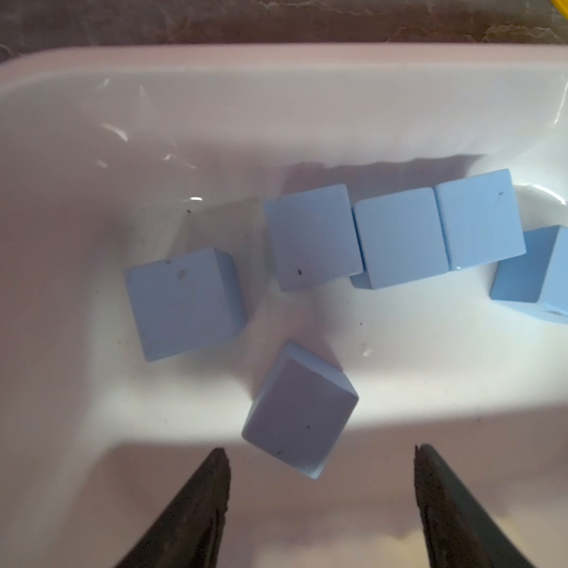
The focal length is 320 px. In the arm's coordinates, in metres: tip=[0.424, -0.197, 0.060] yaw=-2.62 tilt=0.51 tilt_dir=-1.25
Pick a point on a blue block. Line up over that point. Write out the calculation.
Blue block: pixel (298, 408)
Going straight down, the gripper lands at: (317, 441)
Gap right in the image ≈ -0.007 m
Gap up in the image ≈ 0.011 m
Image right, in the arm's axes = (cos(yaw), sin(yaw)) = (cos(-2.62), sin(-2.62)) = (-0.867, -0.498)
Image up, in the arm's axes = (-sin(yaw), cos(yaw)) = (0.498, -0.867)
Move = gap right · image right + gap up · image up = -0.007 · (-0.867, -0.498) + 0.011 · (0.498, -0.867) = (0.012, -0.006) m
New position = tip + move = (0.424, -0.197) + (0.012, -0.006) = (0.436, -0.203) m
Distance to move = √(0.012² + (-0.006)²) = 0.013 m
Lined up before moving (within 0.02 m)? 0.013 < 0.02, so yes
